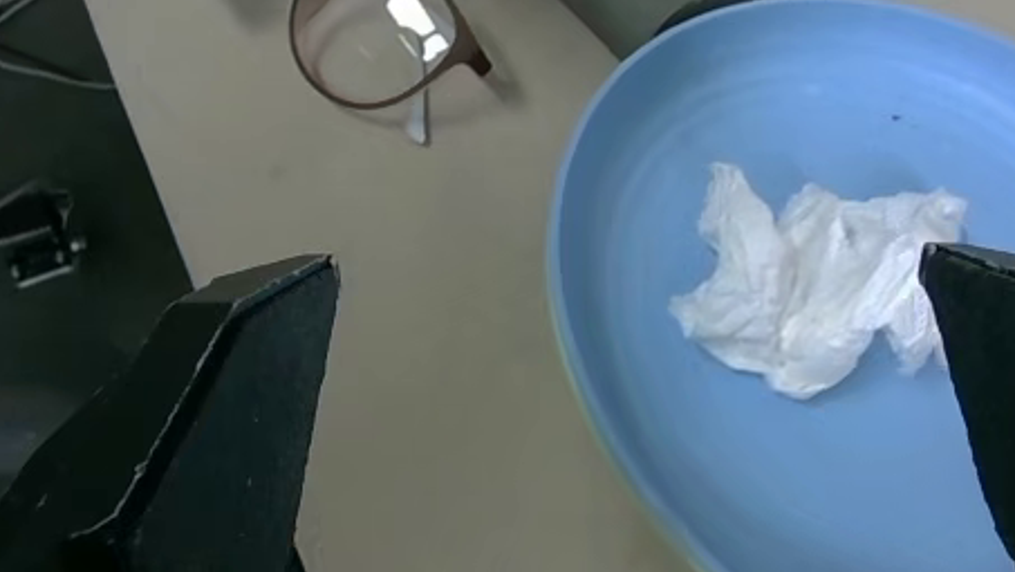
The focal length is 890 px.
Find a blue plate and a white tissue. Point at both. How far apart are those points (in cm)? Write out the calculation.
Blue plate: pixel (834, 512), depth ≈ 20.0 cm
White tissue: pixel (803, 288), depth ≈ 20.5 cm
Gap in the image plane ≈ 5.1 cm
Depth gap = 20.5 - 20.0 = 0.5 cm
Distance = √(gap in the image plane² + depth gap²) = √(5.1² + 0.5²) = 5.1 cm
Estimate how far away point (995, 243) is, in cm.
24.0
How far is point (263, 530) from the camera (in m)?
0.077
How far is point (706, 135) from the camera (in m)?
0.245
